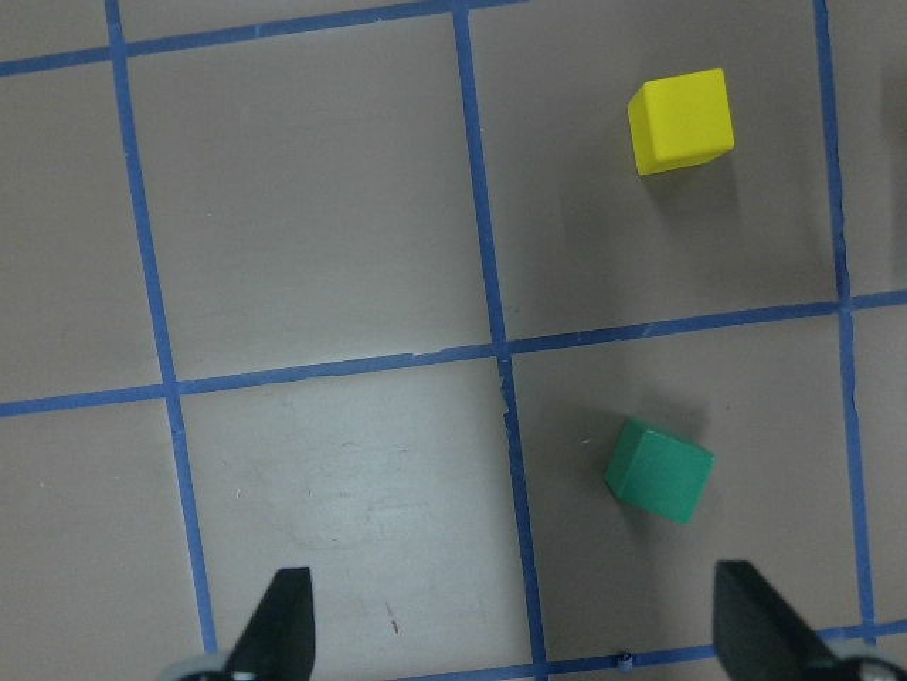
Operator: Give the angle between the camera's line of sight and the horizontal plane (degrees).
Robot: 86°
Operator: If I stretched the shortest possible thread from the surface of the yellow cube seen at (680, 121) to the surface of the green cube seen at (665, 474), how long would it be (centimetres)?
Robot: 16 centimeters
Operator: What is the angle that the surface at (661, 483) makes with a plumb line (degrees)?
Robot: 89°
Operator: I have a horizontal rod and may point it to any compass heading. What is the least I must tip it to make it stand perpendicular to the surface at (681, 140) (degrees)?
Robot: 88°
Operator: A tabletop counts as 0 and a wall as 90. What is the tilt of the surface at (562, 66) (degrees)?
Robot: 0°
